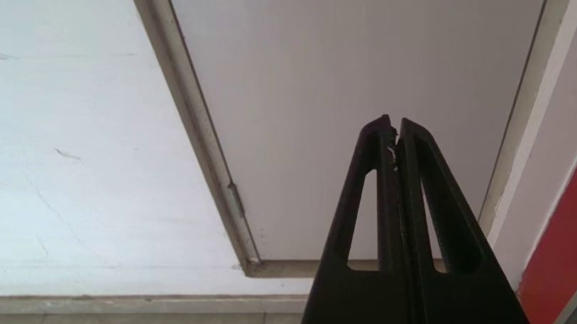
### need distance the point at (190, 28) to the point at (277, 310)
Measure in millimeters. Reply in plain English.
The straight-line distance between the point at (190, 28) and the point at (277, 310) is 689 mm.

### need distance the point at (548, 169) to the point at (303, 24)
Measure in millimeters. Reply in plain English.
The straight-line distance between the point at (548, 169) and the point at (303, 24) is 447 mm.

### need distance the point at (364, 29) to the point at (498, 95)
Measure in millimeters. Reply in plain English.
The straight-line distance between the point at (364, 29) and the point at (498, 95) is 225 mm.

